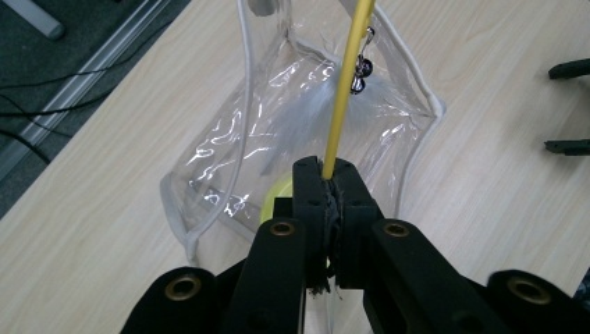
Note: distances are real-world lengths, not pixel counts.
dist the point at (16,315) to the point at (49,252)? Answer in a sentence.
My estimate is 0.076 meters.
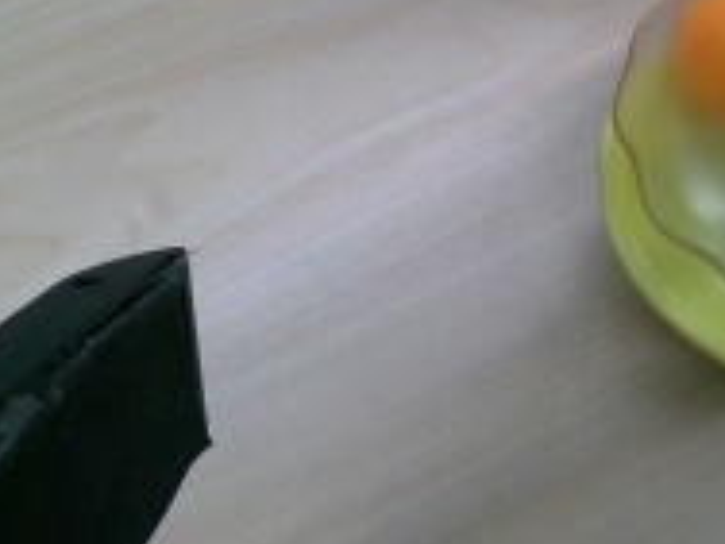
dist the point at (356,48) to the point at (329,356)? Answer in a sentence.
My estimate is 0.081 meters.
